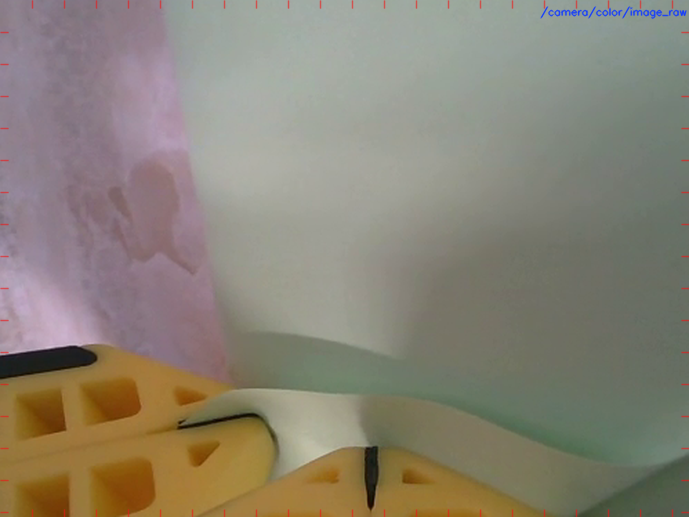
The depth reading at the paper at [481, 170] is 0.070 meters.
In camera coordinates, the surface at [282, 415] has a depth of 0.107 meters.
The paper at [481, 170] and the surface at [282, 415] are 0.063 meters apart.
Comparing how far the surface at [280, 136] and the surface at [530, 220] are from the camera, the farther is the surface at [280, 136].
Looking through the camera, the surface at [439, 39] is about 0.071 meters away.
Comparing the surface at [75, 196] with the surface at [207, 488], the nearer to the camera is the surface at [207, 488].
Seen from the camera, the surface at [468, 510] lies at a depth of 0.069 meters.
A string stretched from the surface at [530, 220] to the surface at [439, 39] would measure 0.026 meters.
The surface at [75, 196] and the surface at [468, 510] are 0.159 meters apart.
